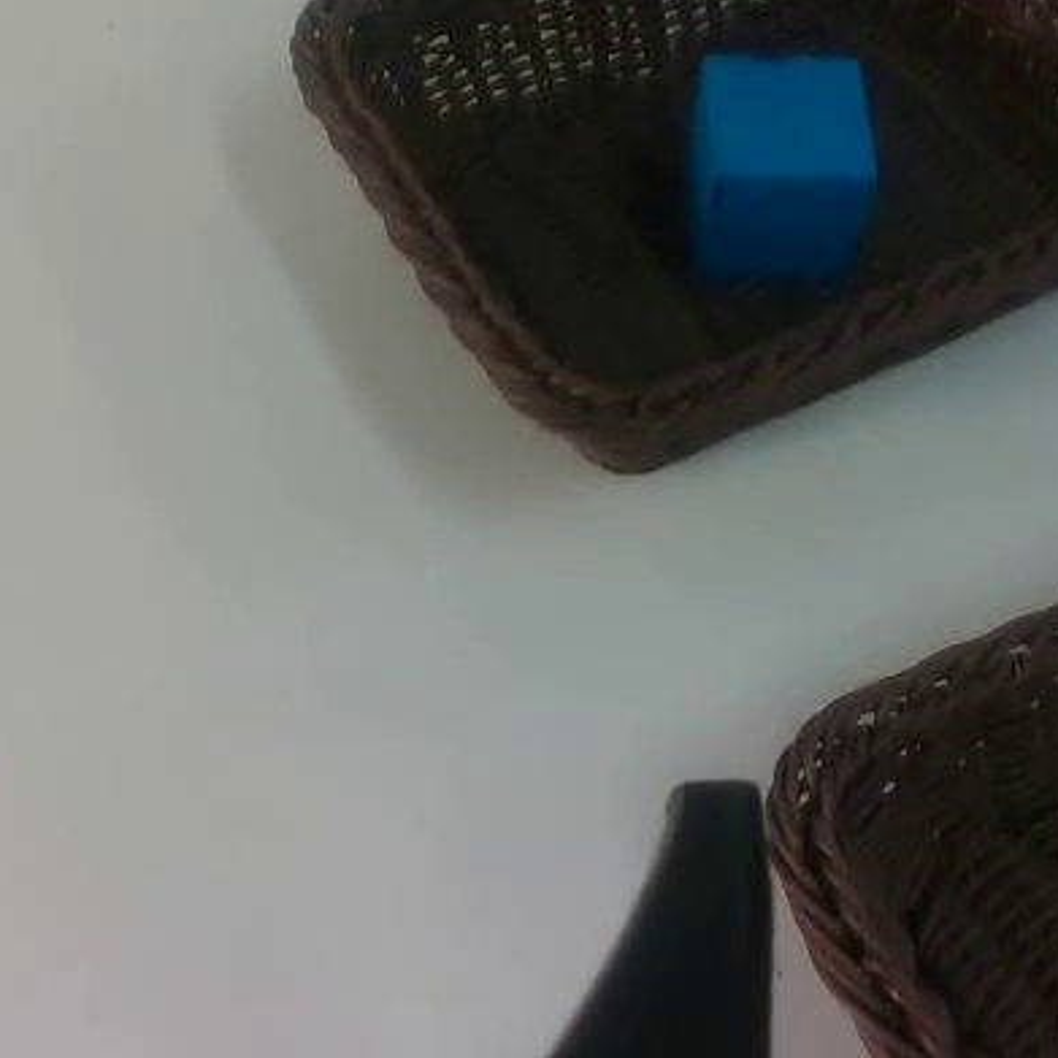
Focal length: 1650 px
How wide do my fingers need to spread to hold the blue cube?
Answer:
roughly 56 millimeters
